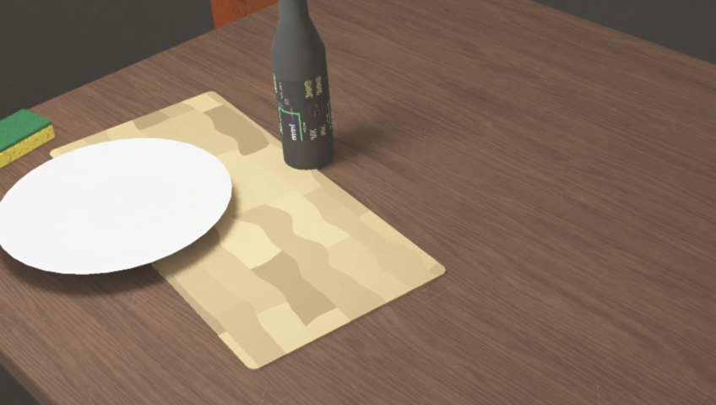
Prompt: How far is the plate located at (113, 206) from where the picture was taken in feet? No need to be exact.
Response: Looks like 4 ft.

Prompt: How far is the point at (529, 89) from where the picture was taken in feet? No need to be exact.
Response: Looks like 5 ft.

Prompt: Between the point at (197, 234) and the point at (86, 75), what's closest to the camera?
Response: The point at (197, 234) is the nearer one.

Prompt: I'd like the distance from the camera to the point at (306, 106). [feet] No need to be exact.
Response: It's roughly 4 ft from the lens.

Prompt: From this vantage point, how far off is the point at (673, 15) in feet? No need to be exact.
Response: Somewhere near 11 ft.

Prompt: When you look at this photo, can you tell me which of the two, the point at (0, 115) or the point at (301, 82), is positioned farther away from the camera that took it?
Response: The point at (0, 115) is farther.

Prompt: The plate located at (113, 206) and the point at (529, 89): distance in feet? No need to be exact.
Response: 2 ft

Prompt: If I drew a straight line from the point at (673, 15) to the point at (306, 106), how long would it be in feet? No need to be exact.
Response: Roughly 8 ft.

